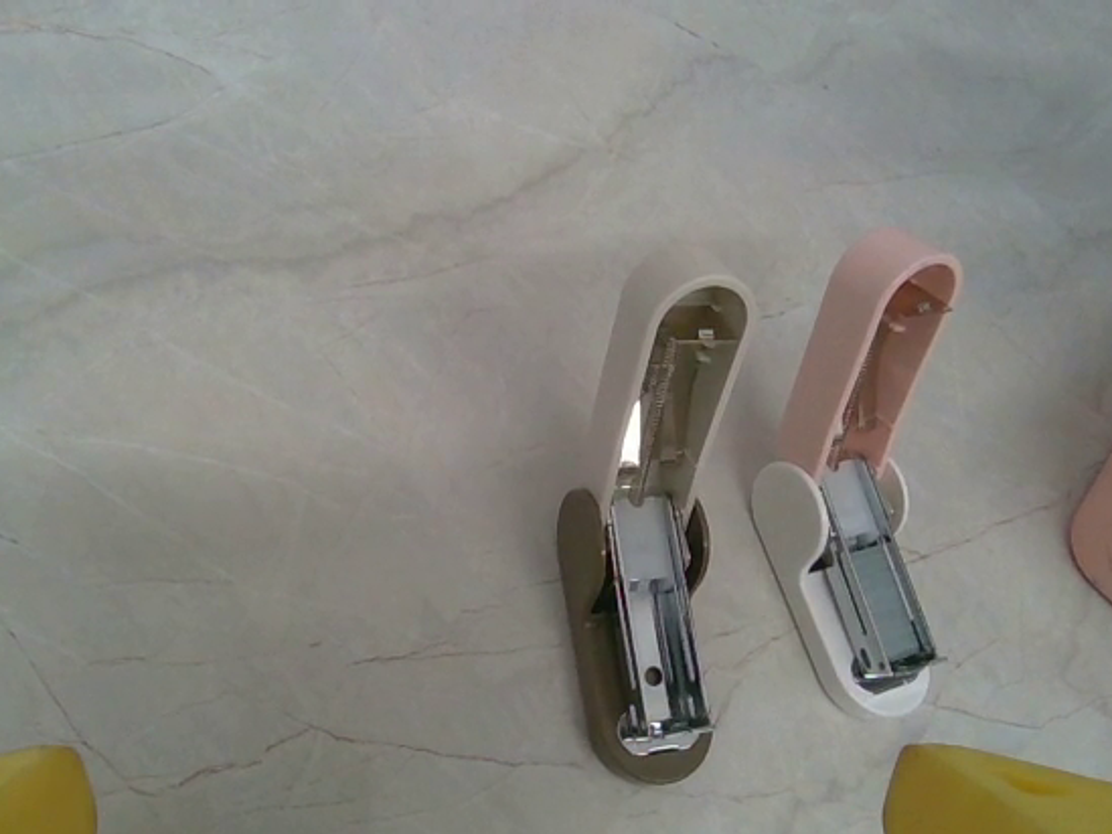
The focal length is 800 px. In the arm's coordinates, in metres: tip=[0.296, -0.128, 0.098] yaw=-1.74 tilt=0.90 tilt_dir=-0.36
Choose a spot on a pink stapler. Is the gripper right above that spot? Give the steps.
Pink stapler: at (829, 505)
Where the gripper would land: (397, 812)
Offset right in the image ≈ 0.097 m
Offset up in the image ≈ 0.067 m
Image right, in the arm's axes = (cos(yaw), sin(yaw)) = (cos(-1.74), sin(-1.74)) = (-0.168, -0.986)
Image up, in the arm's axes = (-sin(yaw), cos(yaw)) = (0.986, -0.168)
Move = offset right × image right + offset up × image up = 0.097 × (-0.168, -0.986) + 0.067 × (0.986, -0.168) = (0.050, -0.107) m
Goal = tip + move = (0.296, -0.128) + (0.050, -0.107) = (0.346, -0.235) m
Distance to move = √(0.050² + (-0.107)²) = 0.118 m
Lined up (within 0.02 m)? 0.118 ≥ 0.02, so no
